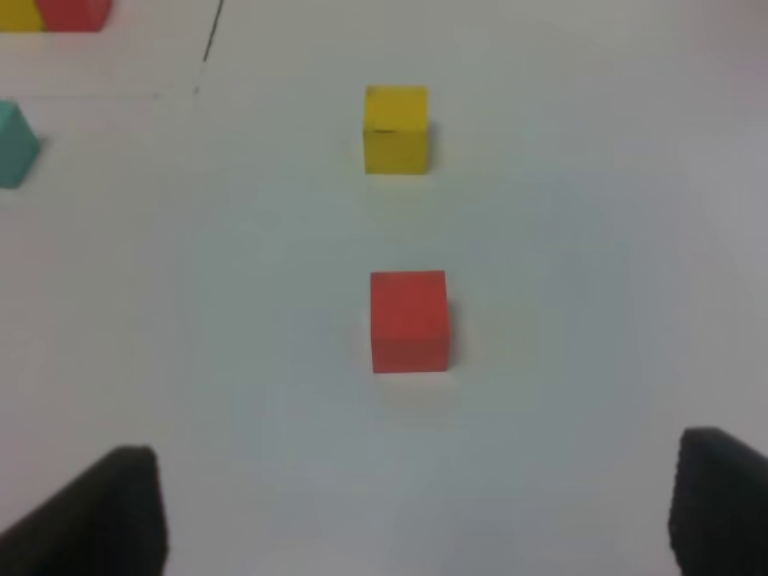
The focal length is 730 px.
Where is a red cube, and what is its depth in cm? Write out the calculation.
Location: (408, 319)
Opposite edges: (410, 271), (410, 372)
Apparent span = 372 - 271 = 101 px
True span: about 5.4 cm
Depth = focal length * true span / apparent span = 730 * 5.4 / 101 = 39.0 cm
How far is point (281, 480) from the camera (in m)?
0.359
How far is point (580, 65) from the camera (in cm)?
54.5
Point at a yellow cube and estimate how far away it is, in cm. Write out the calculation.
Location: (396, 127)
Opposite edges: (396, 85), (396, 174)
Apparent span = 174 - 85 = 89 px
True span: about 5.5 cm
Depth = focal length * true span / apparent span = 730 * 5.5 / 89 = 45.1 cm
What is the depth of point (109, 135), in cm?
50.4
